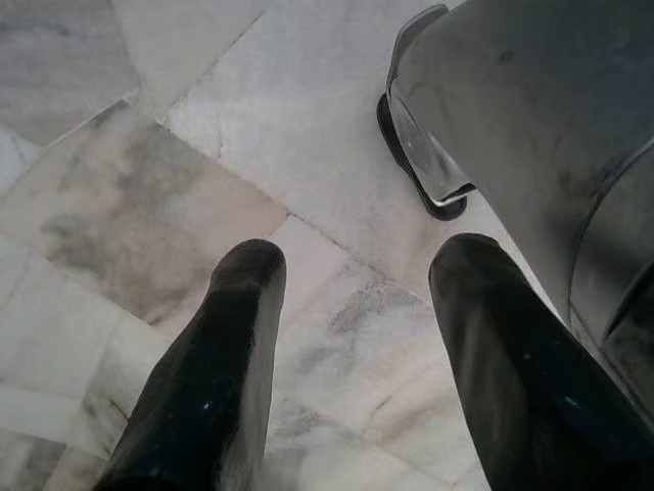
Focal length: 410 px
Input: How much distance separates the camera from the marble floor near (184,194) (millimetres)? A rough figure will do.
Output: I'd say 587 millimetres.
